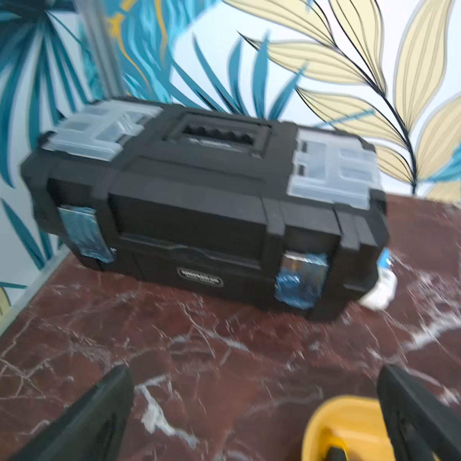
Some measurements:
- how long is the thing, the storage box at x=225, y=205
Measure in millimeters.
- It comes to about 382 millimeters.
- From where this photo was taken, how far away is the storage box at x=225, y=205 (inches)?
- Close to 9.9 inches.
